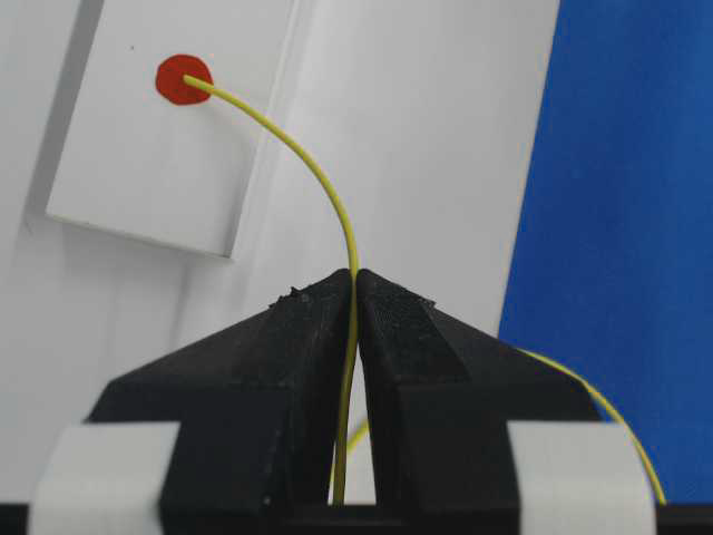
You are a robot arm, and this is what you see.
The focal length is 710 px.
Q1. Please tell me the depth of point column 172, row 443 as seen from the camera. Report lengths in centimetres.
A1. 6.8 centimetres

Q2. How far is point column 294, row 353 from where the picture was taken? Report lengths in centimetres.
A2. 9.0 centimetres

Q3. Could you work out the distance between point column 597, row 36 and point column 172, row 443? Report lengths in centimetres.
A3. 23.2 centimetres

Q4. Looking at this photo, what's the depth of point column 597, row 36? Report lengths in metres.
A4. 0.249 metres

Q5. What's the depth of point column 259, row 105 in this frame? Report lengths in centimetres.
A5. 21.3 centimetres

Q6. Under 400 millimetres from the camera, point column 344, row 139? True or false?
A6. True

